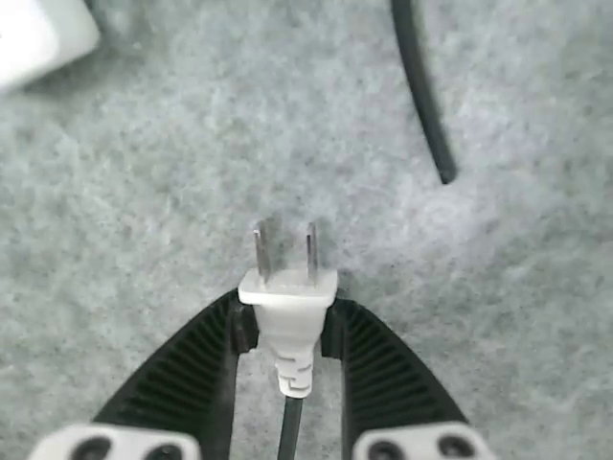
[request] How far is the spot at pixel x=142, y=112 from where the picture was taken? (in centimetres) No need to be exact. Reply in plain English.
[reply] The spot at pixel x=142, y=112 sits 11 cm from the camera.
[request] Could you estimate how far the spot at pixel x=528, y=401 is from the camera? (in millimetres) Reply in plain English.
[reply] The spot at pixel x=528, y=401 has a depth from the camera of 142 mm.
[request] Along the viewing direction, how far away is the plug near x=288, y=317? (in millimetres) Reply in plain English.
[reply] The plug near x=288, y=317 has a depth from the camera of 119 mm.
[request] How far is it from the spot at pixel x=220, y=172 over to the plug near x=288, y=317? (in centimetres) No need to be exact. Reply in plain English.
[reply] The straight-line distance between the spot at pixel x=220, y=172 and the plug near x=288, y=317 is 4 cm.
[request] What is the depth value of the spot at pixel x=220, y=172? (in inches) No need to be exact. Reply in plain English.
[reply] The distance from the camera to the spot at pixel x=220, y=172 is 4 in.
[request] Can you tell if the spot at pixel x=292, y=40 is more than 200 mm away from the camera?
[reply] no
